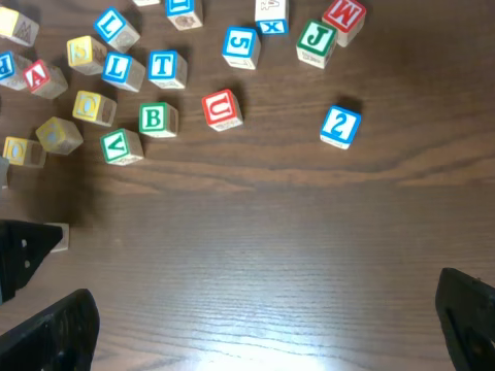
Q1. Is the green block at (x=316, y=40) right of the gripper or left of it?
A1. Right.

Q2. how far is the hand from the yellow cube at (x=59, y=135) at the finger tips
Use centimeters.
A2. 35.6cm.

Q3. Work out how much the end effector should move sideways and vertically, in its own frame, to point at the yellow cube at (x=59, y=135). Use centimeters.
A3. Left 21.6cm, down 3.2cm.

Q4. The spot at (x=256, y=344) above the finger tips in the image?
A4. No.

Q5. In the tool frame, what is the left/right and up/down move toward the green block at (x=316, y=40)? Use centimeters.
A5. Right 5.6cm, up 6.4cm.

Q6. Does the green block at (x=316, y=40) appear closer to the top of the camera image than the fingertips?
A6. Yes.

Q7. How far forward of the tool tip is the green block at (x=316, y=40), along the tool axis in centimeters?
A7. 27.1cm.

